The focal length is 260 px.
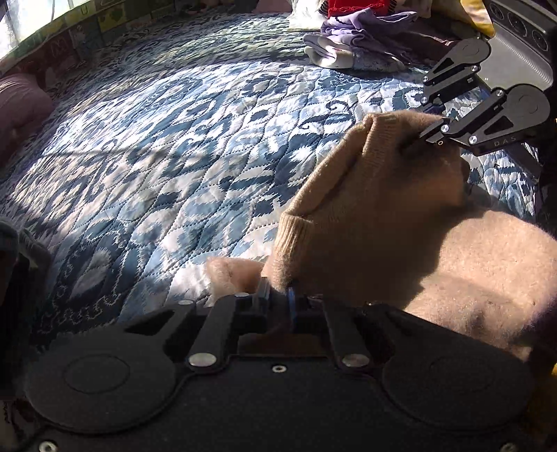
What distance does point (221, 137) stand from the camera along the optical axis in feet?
1.19

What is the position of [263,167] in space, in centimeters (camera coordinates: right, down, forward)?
(-2.1, -7.2, 32.0)

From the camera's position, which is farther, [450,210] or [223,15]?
[223,15]

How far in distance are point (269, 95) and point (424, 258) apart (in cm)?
37.6

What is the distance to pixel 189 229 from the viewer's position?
0.887ft

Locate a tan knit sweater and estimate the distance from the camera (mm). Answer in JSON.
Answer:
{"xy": [366, 208], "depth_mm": 186}

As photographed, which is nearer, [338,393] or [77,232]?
[338,393]

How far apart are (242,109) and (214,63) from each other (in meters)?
0.31

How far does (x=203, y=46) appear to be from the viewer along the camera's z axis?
716mm

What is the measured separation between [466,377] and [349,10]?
79.1 centimetres

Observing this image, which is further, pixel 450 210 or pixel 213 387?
pixel 450 210

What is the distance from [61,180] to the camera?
36.4 cm

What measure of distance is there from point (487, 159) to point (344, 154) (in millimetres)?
327

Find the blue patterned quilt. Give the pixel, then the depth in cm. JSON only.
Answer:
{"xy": [173, 156], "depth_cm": 35.1}

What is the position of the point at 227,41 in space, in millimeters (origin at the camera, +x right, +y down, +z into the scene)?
(-180, -621, 709)

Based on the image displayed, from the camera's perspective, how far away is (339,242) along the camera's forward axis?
6.88 inches

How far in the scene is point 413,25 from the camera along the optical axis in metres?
0.56

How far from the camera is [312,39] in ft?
1.67

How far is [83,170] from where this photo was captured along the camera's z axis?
367 mm
